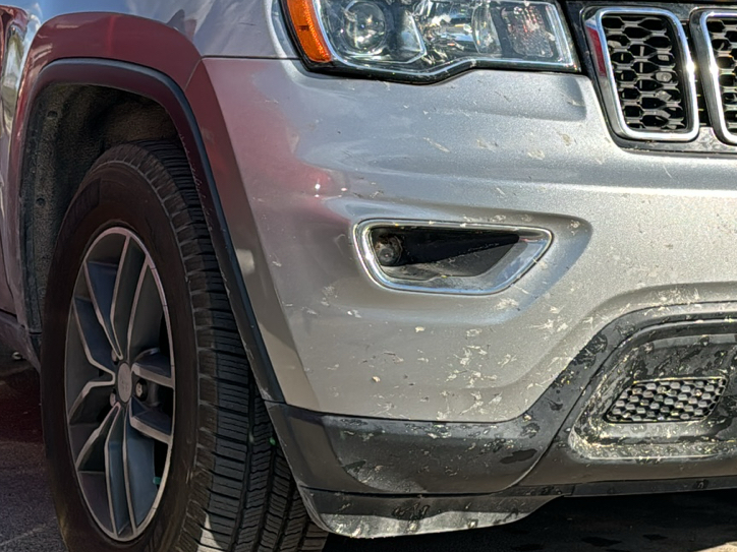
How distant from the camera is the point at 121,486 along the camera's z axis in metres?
3.30

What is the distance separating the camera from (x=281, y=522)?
2.99 meters

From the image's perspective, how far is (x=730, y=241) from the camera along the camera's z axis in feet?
8.83

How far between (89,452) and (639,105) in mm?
1361

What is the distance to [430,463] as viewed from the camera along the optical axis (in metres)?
2.74

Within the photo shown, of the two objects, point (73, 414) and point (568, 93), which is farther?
point (73, 414)

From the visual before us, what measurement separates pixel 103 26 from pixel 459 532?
1456 millimetres

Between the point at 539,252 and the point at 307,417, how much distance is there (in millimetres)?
462

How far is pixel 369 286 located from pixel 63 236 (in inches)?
38.4

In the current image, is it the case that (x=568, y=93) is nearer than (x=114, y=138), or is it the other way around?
(x=568, y=93)

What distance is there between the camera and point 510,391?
8.81 feet

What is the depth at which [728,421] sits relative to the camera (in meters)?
2.86

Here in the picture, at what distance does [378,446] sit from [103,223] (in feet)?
2.69

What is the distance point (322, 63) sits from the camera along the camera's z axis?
8.82ft

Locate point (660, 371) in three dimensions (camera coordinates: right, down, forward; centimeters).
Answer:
(49, 16, 277)

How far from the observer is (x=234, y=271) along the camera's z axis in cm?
280

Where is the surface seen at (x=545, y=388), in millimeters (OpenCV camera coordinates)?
(285, 183, 2694)

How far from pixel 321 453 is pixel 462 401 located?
0.25m

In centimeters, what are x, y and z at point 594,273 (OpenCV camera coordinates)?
(36, 0, 264)

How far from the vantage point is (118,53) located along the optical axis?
311 cm
